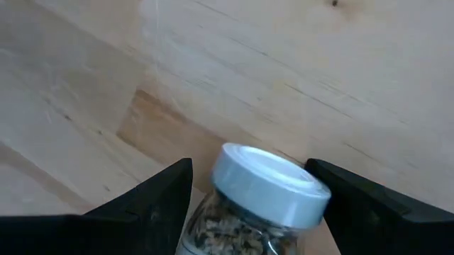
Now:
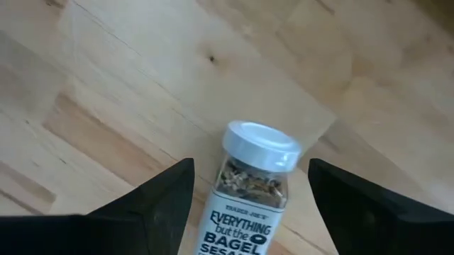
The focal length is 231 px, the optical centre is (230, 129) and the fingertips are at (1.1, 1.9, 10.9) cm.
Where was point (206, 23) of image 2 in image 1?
out of view
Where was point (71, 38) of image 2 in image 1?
[153, 19]
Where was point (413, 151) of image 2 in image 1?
out of view
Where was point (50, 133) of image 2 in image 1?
[124, 143]
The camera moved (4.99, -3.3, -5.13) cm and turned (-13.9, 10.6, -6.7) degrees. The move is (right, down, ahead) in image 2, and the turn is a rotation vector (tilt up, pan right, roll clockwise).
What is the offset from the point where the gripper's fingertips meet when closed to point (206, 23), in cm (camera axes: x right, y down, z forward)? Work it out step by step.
Match in image 1: out of view, so can't triangulate
Depth by eye: about 14.4 cm
Right of the camera = (x - centre x) * depth / focal length = (206 - 230) * 14.4 / 231 = -1.5 cm
Down from the camera = (y - centre y) * depth / focal length = (23 - 129) * 14.4 / 231 = -6.6 cm
Offset = (right, down, depth) - fingertips = (-1.5, -6.6, 14.4) - (1.1, 1.9, 10.9) = (-2.6, -8.5, 3.5) cm
Is that point where the fingertips would close? no
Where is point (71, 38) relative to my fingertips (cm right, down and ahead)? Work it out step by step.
Match in image 1: (153, 19)
Lens distortion: small
With the camera's turn undone = (153, 19) rotated by (13.9, -10.6, 6.7) degrees = (103, -90)
Parallax in y = -90 - 38 = -128 px
Pixels from centre = -90 - 129 = -219 px
Depth = (focal length * move down - pixels from centre * move ahead) / parallax = (231 * (-3.3) - (-219) * (-5.13)) / (-128) = (-762.3 - 1123.47) / (-128) = -1885.77 / (-128) = 14.7 cm
Right of the camera: about -10.3 cm
Down from the camera: about -5.8 cm
Offset = (right, down, depth) - fingertips = (-10.3, -5.8, 14.7) - (1.1, 1.9, 10.9) = (-11.4, -7.7, 3.8) cm
Is that point where the fingertips would close? no
